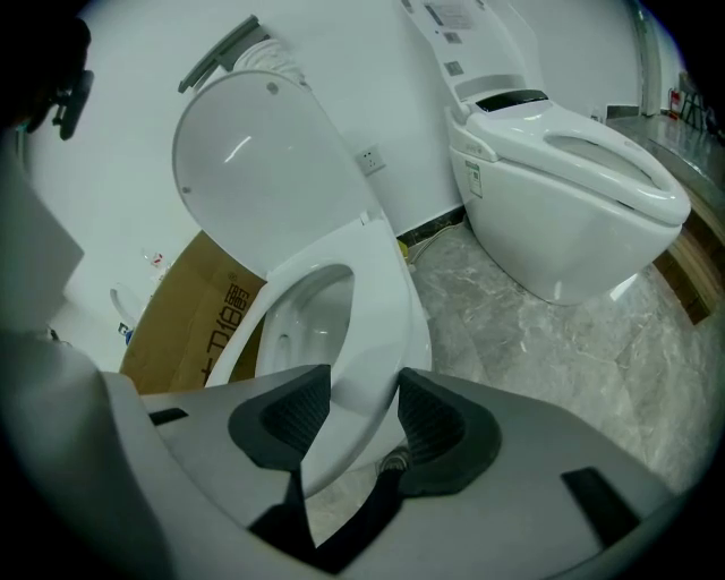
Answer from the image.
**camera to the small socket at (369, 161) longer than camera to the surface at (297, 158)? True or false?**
true

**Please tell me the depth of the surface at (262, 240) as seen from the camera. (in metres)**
roughly 0.350 metres

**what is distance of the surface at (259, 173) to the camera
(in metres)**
roughly 0.252 metres

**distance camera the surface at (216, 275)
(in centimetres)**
roughly 45.5 centimetres

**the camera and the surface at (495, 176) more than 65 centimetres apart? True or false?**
false

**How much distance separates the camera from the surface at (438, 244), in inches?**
roughly 29.4 inches

